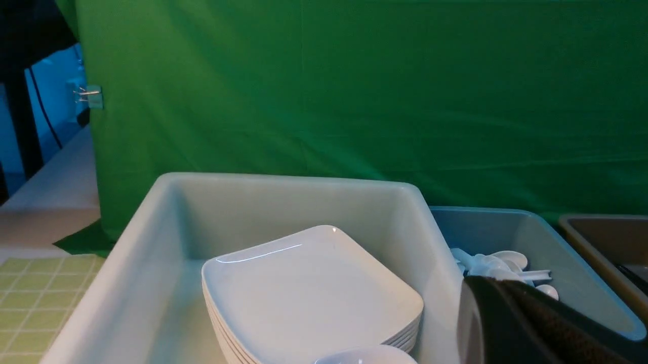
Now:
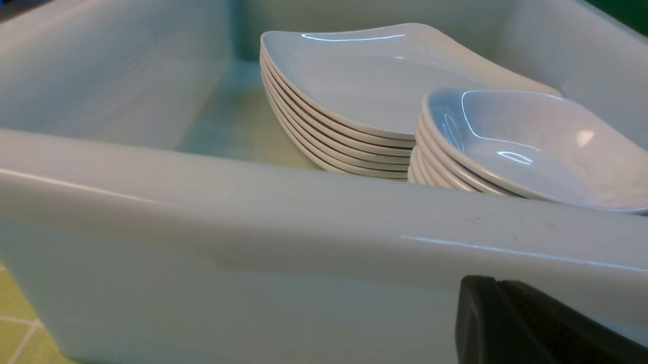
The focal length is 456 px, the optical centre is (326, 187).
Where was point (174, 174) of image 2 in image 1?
out of view
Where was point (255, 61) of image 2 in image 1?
[201, 261]
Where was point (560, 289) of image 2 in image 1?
out of view
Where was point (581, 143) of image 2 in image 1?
out of view
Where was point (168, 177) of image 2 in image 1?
out of view
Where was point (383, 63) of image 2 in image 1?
[301, 268]
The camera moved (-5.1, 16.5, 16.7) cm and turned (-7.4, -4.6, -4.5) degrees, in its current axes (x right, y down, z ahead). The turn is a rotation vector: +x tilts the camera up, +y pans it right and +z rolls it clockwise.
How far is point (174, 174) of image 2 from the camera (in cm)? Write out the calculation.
Same point in image 1: out of view, so can't triangulate
Estimated depth ≈ 13.1 cm
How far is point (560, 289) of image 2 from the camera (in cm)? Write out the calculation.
Same point in image 1: out of view, so can't triangulate
Estimated depth ≈ 12.4 cm
